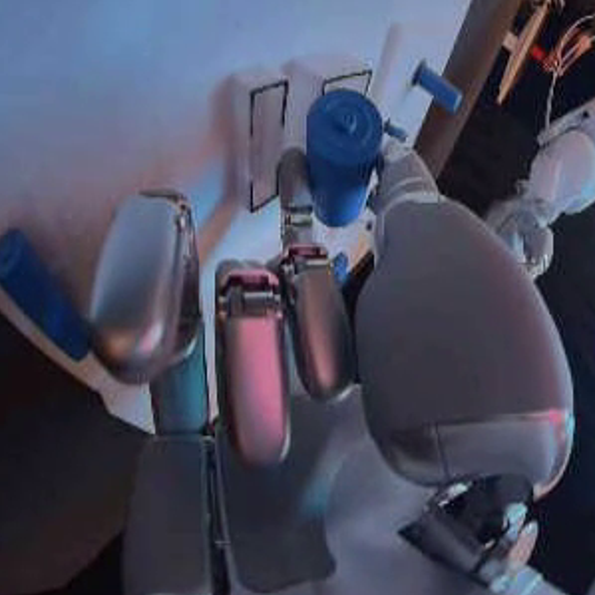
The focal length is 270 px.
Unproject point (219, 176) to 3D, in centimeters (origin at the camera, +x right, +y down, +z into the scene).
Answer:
(-3.8, -4.5, 12.2)

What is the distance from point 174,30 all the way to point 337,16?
81mm

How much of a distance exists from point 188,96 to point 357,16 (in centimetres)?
9.6

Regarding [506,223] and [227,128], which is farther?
[506,223]

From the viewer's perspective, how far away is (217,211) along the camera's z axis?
0.136 meters

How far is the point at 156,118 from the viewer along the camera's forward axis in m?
0.081

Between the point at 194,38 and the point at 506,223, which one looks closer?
the point at 194,38

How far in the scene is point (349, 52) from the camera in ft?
0.398

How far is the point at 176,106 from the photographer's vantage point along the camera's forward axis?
0.274 feet

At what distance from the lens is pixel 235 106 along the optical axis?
99mm

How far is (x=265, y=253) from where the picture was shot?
19.7cm

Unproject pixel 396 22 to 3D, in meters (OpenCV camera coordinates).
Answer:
(0.059, -0.142, 0.126)

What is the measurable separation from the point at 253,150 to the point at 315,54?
51mm

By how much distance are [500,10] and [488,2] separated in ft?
0.396

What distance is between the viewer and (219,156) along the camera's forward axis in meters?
0.114

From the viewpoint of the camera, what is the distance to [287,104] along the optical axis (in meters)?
0.103

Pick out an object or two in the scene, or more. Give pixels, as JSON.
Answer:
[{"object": "peg", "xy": [343, 152]}]

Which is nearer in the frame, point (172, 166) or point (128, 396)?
point (172, 166)
